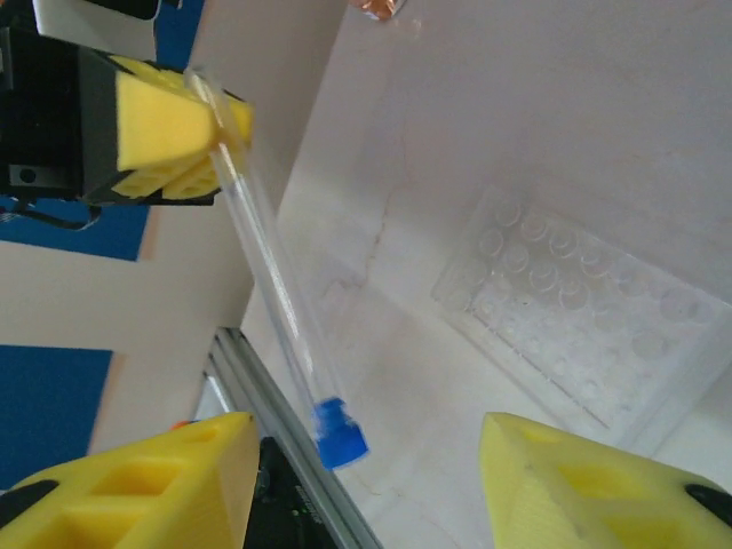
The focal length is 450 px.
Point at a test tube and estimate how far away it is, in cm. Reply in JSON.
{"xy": [339, 439], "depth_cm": 14.3}
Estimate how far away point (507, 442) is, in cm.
7.7
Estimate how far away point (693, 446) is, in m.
0.189
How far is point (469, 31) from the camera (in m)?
0.335
